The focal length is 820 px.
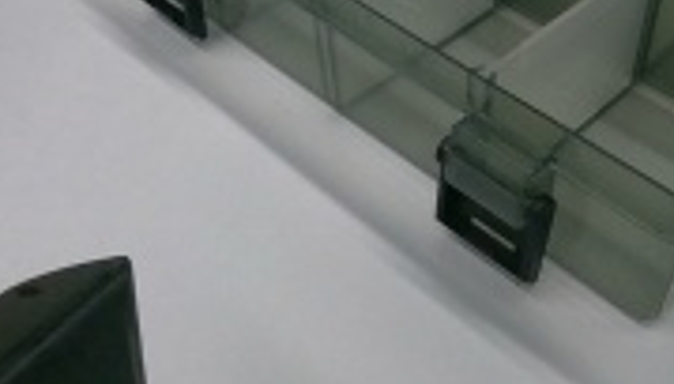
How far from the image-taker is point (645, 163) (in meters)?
0.19

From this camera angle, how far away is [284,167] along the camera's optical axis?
20.5 centimetres

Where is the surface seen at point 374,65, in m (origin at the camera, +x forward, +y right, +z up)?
(0.184, 0.009, 0.028)

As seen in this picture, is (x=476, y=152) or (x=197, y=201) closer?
(x=476, y=152)

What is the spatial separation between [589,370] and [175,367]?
0.276 ft

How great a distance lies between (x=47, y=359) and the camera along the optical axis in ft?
0.25

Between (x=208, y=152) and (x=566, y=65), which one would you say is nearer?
(x=566, y=65)

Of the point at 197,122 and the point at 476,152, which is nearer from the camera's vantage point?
the point at 476,152

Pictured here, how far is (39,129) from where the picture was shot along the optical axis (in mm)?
222

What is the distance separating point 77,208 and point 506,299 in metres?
0.10

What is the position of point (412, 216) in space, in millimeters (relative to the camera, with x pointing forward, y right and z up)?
(191, 18, -6)

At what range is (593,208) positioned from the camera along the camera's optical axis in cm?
15.1

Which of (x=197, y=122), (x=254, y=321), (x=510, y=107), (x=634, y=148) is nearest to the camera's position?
(x=510, y=107)

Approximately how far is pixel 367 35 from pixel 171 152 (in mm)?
63

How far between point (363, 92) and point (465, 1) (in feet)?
0.17

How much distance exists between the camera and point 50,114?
22.6 centimetres

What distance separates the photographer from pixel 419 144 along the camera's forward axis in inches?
7.52

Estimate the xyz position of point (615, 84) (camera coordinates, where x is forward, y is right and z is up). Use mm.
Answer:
(203, 72, 28)

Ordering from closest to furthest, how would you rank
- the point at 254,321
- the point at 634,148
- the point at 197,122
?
1. the point at 254,321
2. the point at 634,148
3. the point at 197,122

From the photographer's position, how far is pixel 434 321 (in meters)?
0.17

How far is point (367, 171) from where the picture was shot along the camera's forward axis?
0.20 m

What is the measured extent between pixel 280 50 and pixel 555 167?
9.4cm

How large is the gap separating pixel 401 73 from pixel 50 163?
0.09m
